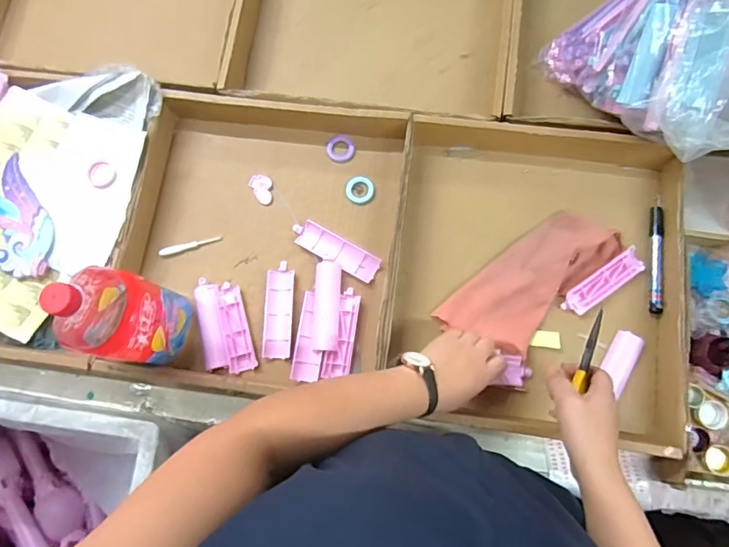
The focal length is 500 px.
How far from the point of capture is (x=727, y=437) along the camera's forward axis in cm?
58.4

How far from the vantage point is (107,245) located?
670 millimetres

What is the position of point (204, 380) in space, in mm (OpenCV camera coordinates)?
(-190, 127, 598)

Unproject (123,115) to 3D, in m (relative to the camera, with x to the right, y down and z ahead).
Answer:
(-0.331, -0.216, 0.691)

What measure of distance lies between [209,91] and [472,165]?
371mm

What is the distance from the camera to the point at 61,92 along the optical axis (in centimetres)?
69.1

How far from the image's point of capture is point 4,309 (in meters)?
0.630

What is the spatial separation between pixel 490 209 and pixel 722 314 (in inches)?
12.21

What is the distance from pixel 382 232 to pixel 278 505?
442mm

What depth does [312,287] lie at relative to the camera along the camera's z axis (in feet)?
2.163

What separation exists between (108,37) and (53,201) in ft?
0.879

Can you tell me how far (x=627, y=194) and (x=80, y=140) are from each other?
74.1cm

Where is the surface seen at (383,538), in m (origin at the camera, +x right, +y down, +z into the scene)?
(0.010, 0.134, 0.254)

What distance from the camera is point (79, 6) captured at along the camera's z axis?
76.2 centimetres

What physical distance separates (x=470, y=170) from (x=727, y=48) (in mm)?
301

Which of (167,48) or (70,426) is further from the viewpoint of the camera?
(167,48)

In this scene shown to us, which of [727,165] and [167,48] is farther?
[167,48]

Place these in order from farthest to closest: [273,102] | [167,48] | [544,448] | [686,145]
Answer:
[167,48]
[273,102]
[544,448]
[686,145]

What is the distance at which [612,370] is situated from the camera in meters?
0.611

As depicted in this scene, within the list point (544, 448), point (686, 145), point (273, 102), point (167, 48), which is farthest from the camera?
point (167, 48)

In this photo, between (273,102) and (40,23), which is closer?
(273,102)

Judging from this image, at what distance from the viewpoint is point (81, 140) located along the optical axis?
68.9 centimetres

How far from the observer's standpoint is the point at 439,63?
71.5 centimetres
